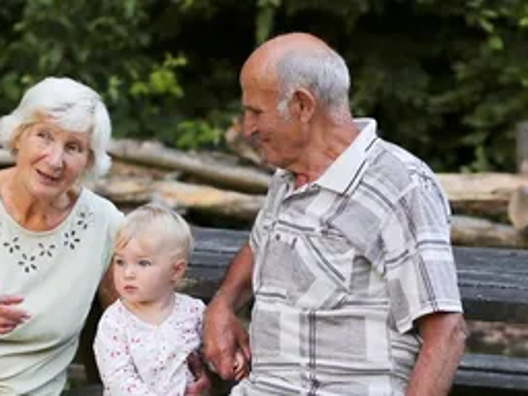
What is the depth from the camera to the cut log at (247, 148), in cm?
885.9
